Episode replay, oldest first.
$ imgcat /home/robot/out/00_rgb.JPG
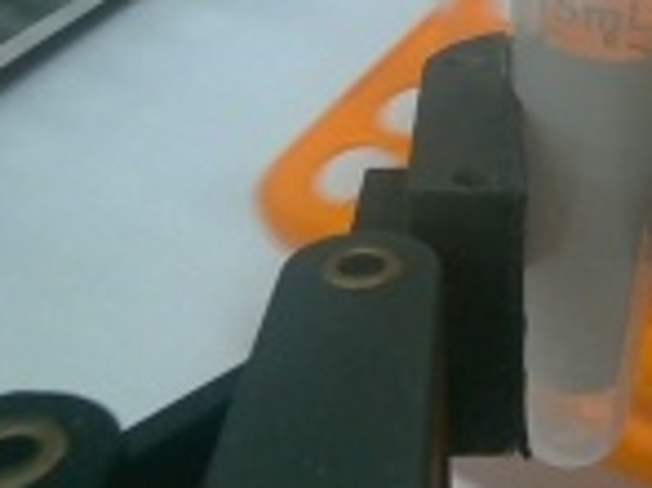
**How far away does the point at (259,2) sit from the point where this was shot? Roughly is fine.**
approx. 35cm

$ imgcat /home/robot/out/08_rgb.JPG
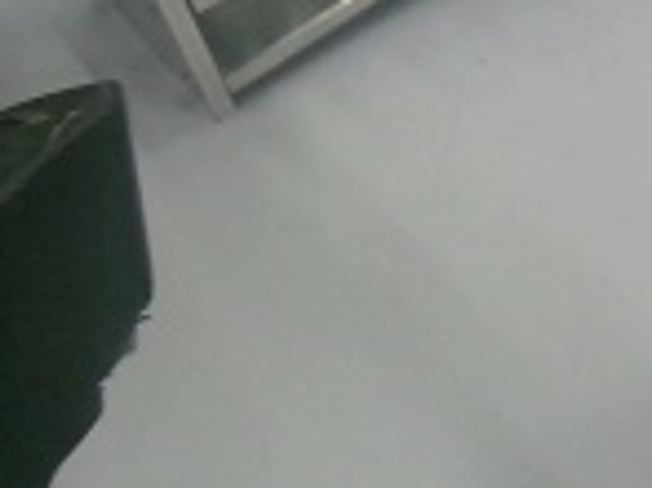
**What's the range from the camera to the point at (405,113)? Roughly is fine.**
approx. 28cm

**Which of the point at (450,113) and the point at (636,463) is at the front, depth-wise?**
the point at (636,463)

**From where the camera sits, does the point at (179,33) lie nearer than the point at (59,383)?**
no

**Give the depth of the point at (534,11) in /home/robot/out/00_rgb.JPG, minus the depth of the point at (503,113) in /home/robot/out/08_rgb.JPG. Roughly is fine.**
-19cm

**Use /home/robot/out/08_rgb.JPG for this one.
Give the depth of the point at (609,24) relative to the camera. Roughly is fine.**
approx. 28cm

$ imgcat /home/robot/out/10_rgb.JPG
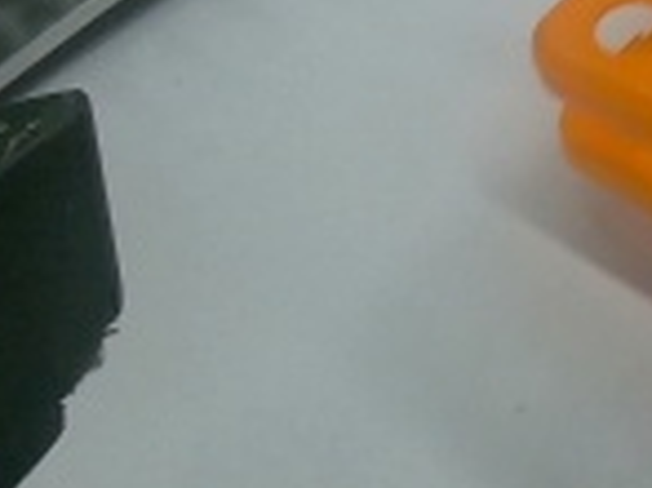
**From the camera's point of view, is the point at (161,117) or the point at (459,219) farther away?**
the point at (161,117)

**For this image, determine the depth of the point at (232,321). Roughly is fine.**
approx. 24cm

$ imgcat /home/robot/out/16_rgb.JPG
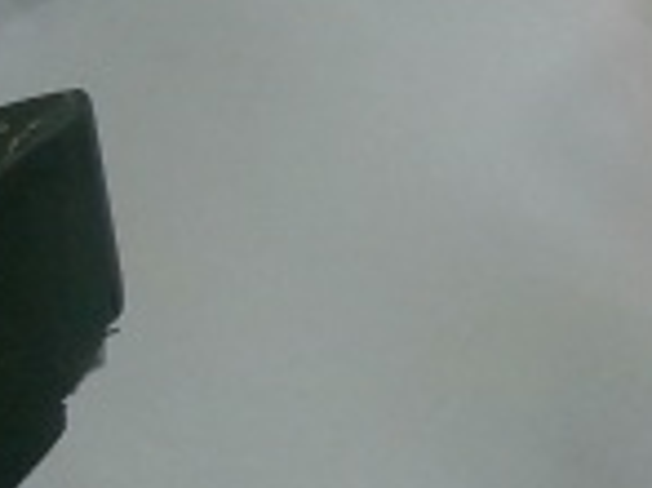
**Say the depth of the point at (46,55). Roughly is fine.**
approx. 30cm

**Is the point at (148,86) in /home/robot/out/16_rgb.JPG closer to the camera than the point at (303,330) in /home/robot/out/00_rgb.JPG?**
no

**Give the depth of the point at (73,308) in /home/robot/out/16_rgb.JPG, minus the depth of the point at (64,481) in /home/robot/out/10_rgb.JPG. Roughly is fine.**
-14cm

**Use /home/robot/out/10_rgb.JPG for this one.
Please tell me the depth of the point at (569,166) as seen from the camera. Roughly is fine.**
approx. 24cm

